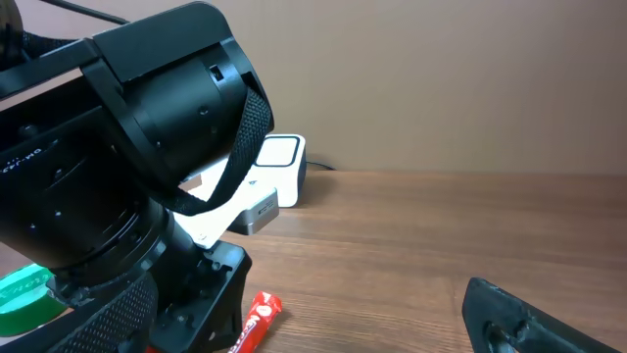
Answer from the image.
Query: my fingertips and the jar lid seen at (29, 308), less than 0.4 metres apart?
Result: Yes.
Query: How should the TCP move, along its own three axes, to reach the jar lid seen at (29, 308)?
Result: 0.221 metres to the left; 0.127 metres down; 0.109 metres forward.
